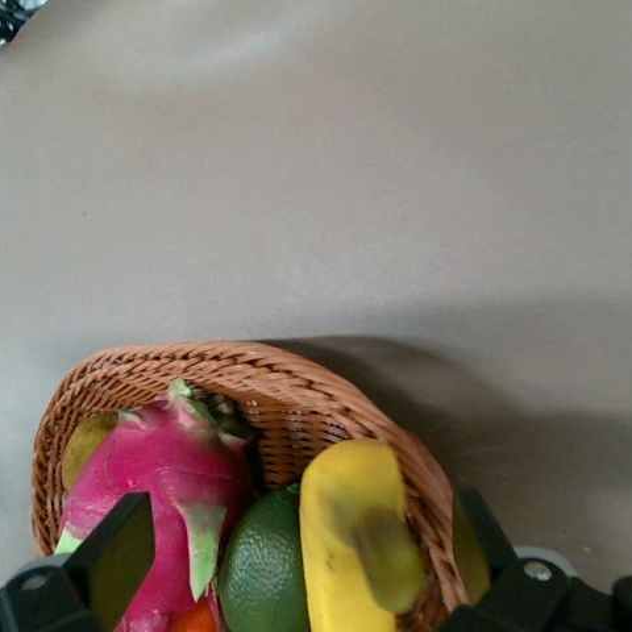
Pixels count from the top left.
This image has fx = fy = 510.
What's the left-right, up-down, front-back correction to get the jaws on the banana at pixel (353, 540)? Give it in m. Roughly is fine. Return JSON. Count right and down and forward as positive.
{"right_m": 0.02, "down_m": 0.00, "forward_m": -0.02}
